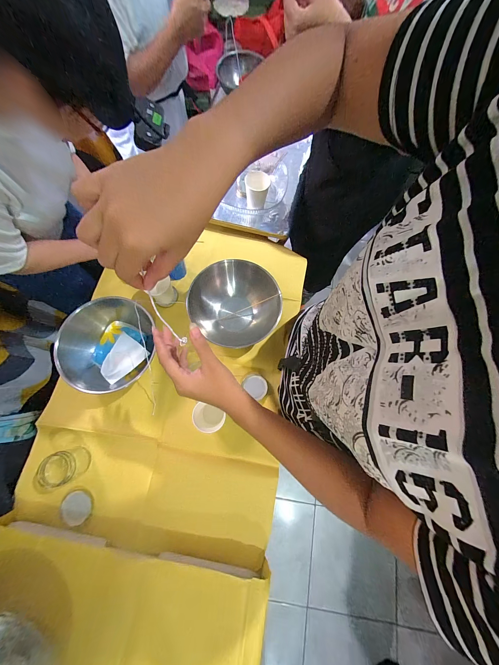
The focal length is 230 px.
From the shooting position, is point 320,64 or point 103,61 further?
point 103,61

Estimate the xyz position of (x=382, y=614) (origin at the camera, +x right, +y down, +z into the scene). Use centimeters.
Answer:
(60.2, 127.7, 105.5)

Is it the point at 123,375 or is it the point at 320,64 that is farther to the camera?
the point at 123,375

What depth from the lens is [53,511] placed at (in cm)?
53.4

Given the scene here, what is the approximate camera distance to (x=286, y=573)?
3.513ft

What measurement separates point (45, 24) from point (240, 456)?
31.58 inches

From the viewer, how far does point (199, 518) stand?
54.4cm

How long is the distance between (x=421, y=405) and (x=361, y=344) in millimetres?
80

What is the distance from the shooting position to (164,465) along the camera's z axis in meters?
0.57

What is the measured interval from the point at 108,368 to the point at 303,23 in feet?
2.62

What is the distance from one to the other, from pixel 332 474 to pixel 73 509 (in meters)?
0.61

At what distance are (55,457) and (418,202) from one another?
0.76 metres

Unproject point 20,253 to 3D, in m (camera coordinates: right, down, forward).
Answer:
(-0.518, -0.179, 0.526)

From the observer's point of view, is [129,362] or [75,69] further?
[129,362]

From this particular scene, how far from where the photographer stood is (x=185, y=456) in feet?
1.90

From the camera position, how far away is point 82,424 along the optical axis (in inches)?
22.94

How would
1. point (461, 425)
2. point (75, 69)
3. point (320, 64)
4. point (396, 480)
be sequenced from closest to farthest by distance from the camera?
1. point (461, 425)
2. point (396, 480)
3. point (320, 64)
4. point (75, 69)

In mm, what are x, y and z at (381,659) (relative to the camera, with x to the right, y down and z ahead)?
(552, 1365, 973)

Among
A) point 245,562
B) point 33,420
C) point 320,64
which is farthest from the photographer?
point 33,420

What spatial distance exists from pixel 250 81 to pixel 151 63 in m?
0.74

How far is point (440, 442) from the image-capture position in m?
0.15

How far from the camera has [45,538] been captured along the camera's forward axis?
500 mm

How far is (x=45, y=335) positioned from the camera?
978 millimetres
